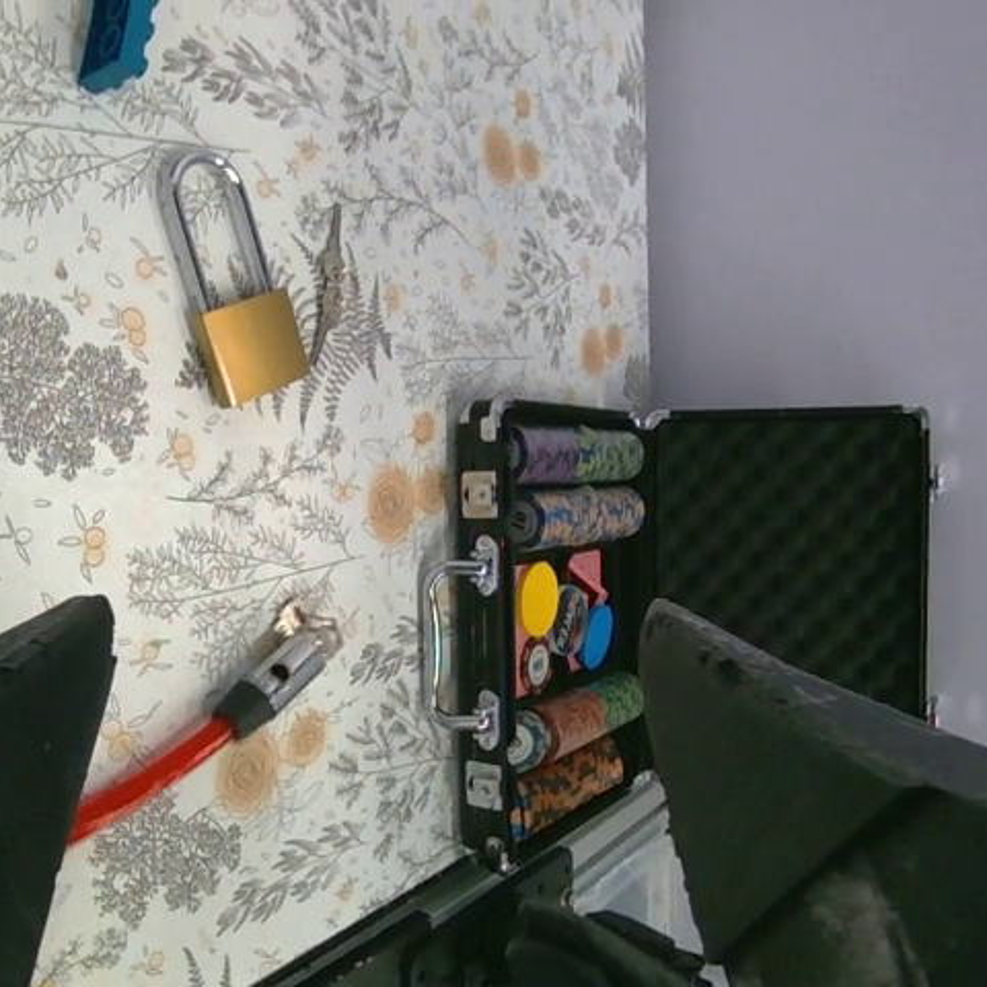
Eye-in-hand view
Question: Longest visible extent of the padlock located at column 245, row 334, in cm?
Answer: About 11.3cm

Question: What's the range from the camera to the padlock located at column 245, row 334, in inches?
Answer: About 16.3in

